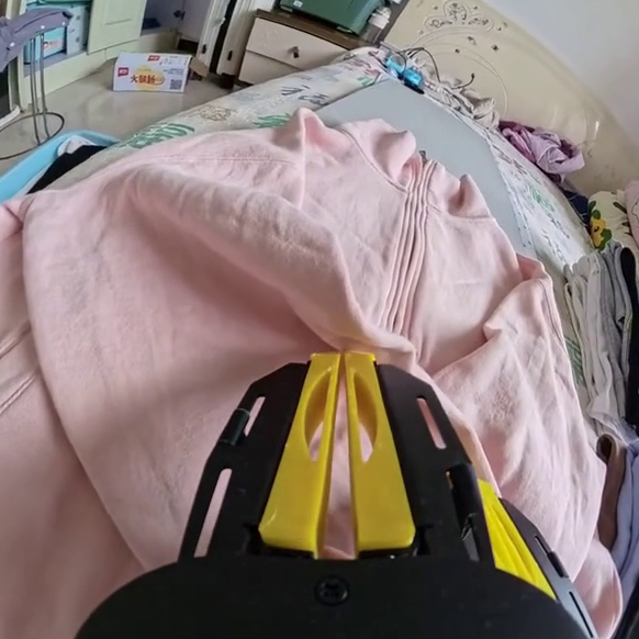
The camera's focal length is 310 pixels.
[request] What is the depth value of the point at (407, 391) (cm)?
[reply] 9.8 cm.
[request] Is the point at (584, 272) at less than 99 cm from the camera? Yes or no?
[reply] Yes.
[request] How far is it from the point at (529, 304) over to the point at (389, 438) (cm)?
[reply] 39.6 cm.
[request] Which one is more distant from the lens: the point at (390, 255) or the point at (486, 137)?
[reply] The point at (486, 137).
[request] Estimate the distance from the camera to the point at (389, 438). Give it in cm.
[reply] 8.1 cm.
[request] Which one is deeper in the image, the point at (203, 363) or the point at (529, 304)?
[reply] The point at (529, 304).
